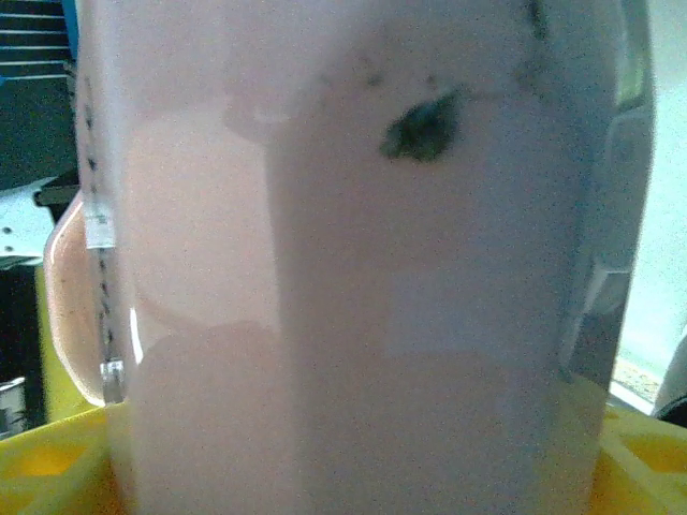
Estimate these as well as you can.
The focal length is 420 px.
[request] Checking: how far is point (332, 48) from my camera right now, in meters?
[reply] 0.043 meters
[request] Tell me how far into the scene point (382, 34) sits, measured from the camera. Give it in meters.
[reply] 0.043 meters
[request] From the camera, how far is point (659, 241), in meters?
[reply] 0.219 meters
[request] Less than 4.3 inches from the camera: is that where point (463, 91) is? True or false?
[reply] true
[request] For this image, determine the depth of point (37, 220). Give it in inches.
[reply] 13.8 inches
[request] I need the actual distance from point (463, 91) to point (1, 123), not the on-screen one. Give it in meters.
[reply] 0.726 meters
